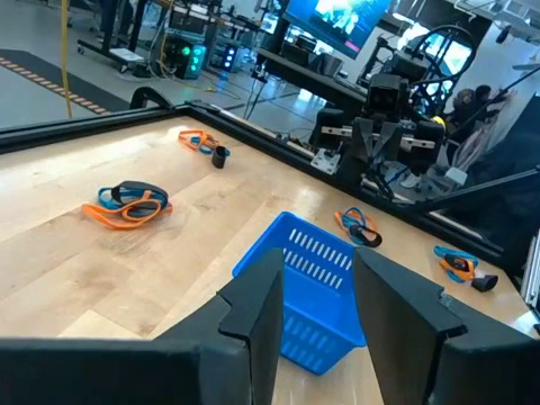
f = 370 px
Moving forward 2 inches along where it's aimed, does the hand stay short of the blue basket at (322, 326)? yes
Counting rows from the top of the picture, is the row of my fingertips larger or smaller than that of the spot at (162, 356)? smaller
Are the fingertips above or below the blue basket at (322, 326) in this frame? above
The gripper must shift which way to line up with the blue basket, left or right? right
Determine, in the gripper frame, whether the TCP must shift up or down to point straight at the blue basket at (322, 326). down
